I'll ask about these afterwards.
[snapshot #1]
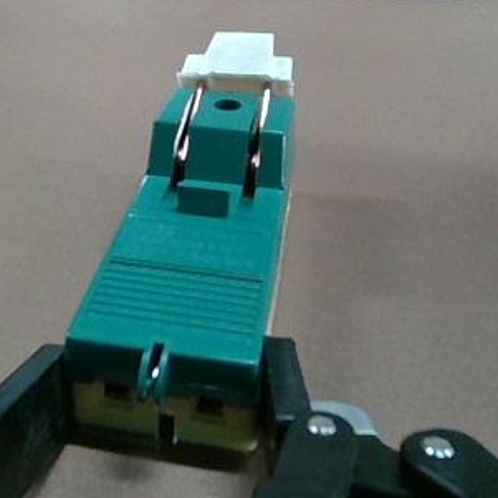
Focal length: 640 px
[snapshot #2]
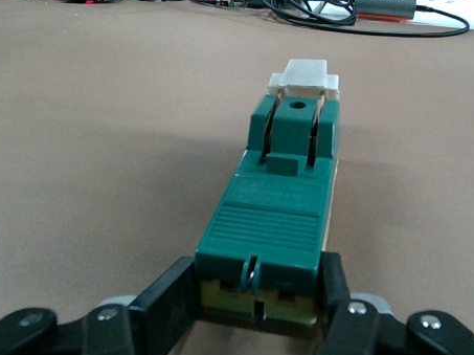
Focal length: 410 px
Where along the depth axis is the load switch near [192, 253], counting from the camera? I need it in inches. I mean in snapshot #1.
6 in
